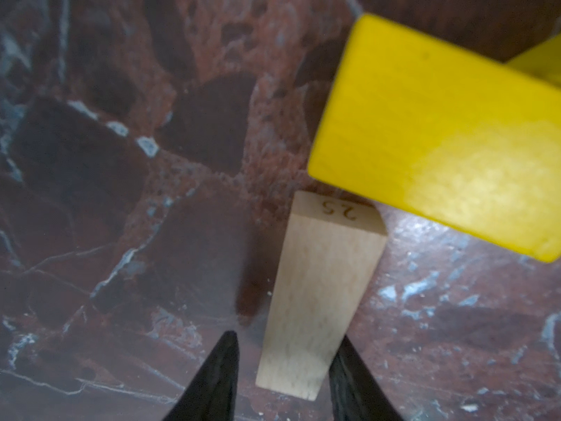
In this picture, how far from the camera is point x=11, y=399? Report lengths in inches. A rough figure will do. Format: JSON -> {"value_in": 7}
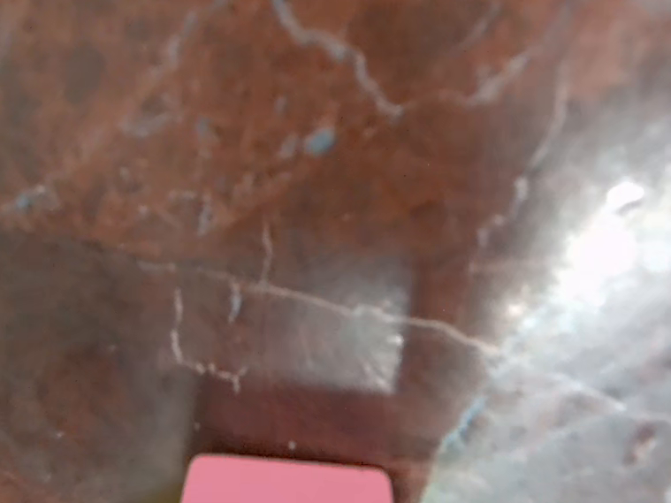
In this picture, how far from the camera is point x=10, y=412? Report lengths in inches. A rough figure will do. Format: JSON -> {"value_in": 4}
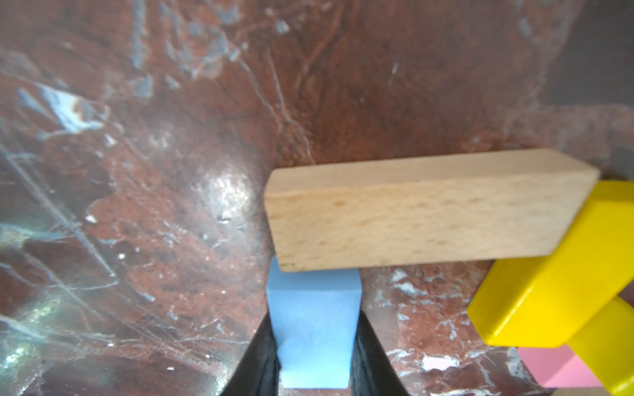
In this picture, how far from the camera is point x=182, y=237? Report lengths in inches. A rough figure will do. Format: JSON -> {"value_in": 3}
